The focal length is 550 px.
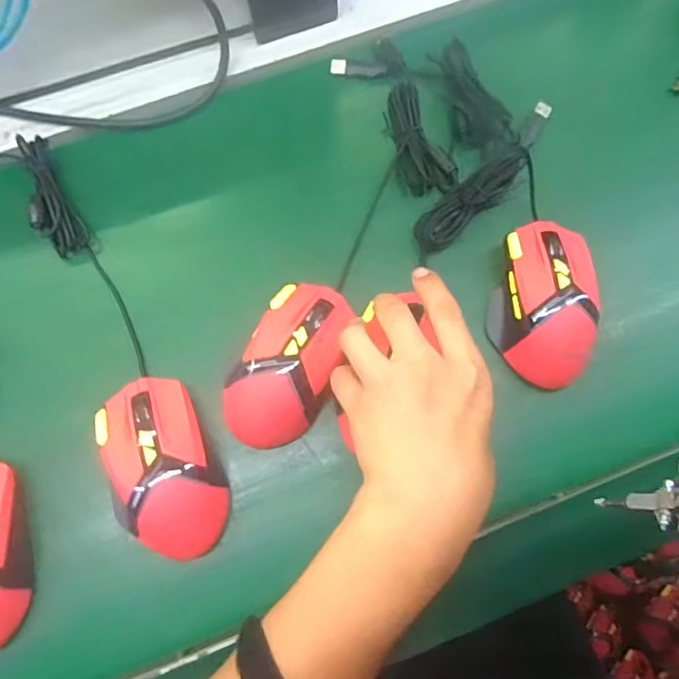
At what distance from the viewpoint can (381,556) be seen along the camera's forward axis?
27.7 centimetres

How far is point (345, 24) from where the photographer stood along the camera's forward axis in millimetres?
488

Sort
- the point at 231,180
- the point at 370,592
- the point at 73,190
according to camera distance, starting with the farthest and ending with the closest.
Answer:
the point at 231,180 > the point at 73,190 > the point at 370,592

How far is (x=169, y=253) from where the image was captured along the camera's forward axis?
50.2cm

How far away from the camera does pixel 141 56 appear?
0.49 m

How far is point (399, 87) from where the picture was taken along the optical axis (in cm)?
45.7

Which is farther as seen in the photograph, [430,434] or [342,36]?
[342,36]

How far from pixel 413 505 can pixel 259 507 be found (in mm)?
144

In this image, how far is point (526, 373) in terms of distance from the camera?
1.291 feet

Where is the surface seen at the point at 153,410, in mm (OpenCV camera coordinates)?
(-125, 48, 368)

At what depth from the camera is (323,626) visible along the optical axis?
274 mm

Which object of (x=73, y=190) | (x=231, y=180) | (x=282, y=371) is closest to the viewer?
(x=282, y=371)

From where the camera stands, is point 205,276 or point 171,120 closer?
point 171,120

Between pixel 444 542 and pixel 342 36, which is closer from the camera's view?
pixel 444 542

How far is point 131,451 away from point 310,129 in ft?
1.03

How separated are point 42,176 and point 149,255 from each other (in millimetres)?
105

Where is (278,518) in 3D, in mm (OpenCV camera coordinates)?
(-43, 126, 386)

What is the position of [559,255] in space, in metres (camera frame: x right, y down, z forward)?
(0.156, -0.060, 0.388)

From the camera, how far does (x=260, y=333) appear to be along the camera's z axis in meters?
0.37

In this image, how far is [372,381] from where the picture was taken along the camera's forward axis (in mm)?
310

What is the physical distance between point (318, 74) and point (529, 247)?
23.8cm

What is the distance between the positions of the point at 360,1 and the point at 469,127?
0.546 ft

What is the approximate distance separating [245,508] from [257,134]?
322mm
